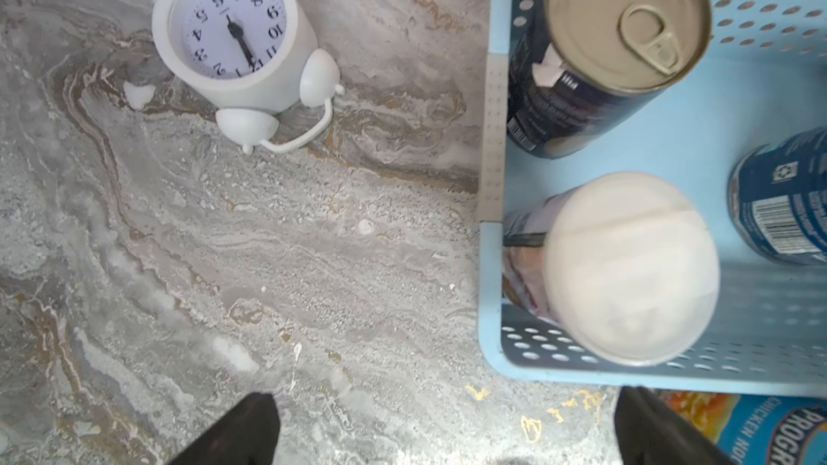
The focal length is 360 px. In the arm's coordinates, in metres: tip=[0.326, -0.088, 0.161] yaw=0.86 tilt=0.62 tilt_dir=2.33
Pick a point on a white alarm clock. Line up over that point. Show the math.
White alarm clock: pixel (232, 31)
Spot straight below the gripper: (431, 311)
Error right in the image ~ -0.125 m
Error up in the image ~ 0.165 m
Image right, in the arm's axes = (cos(yaw), sin(yaw)) = (cos(0.86), sin(0.86)) = (0.652, 0.758)
Image up, in the arm's axes = (-sin(yaw), cos(yaw)) = (-0.758, 0.652)
Move = error right * image right + error up * image up = -0.125 * (0.652, 0.758) + 0.165 * (-0.758, 0.652) = (-0.207, 0.013) m
Goal = tip + move = (0.326, -0.088) + (-0.207, 0.013) = (0.119, -0.075) m
Distance to move = sqrt((-0.207)**2 + 0.013**2) = 0.207 m
Already lined up (within 0.02 m)? 0.207 >= 0.02, so no
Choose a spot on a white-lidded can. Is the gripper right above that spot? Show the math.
White-lidded can: pixel (611, 260)
Spot straight below the gripper: (431, 311)
Error right in the image ~ 0.061 m
Error up in the image ~ 0.033 m
Image right, in the arm's axes = (cos(yaw), sin(yaw)) = (cos(0.86), sin(0.86)) = (0.652, 0.758)
Image up, in the arm's axes = (-sin(yaw), cos(yaw)) = (-0.758, 0.652)
Move = error right * image right + error up * image up = 0.061 * (0.652, 0.758) + 0.033 * (-0.758, 0.652) = (0.015, 0.068) m
Goal = tip + move = (0.326, -0.088) + (0.015, 0.068) = (0.341, -0.020) m
Distance to move = sqrt(0.015**2 + 0.068**2) = 0.070 m
Lined up (within 0.02 m)? 0.070 >= 0.02, so no
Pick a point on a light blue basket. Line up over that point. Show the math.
Light blue basket: pixel (814, 24)
Spot straight below the gripper: (431, 311)
Error right in the image ~ 0.240 m
Error up in the image ~ 0.170 m
Image right, in the arm's axes = (cos(yaw), sin(yaw)) = (cos(0.86), sin(0.86)) = (0.652, 0.758)
Image up, in the arm's axes = (-sin(yaw), cos(yaw)) = (-0.758, 0.652)
Move = error right * image right + error up * image up = 0.240 * (0.652, 0.758) + 0.170 * (-0.758, 0.652) = (0.028, 0.293) m
Goal = tip + move = (0.326, -0.088) + (0.028, 0.293) = (0.354, 0.205) m
Distance to move = sqrt(0.028**2 + 0.293**2) = 0.294 m
Already lined up (within 0.02 m)? 0.294 >= 0.02, so no
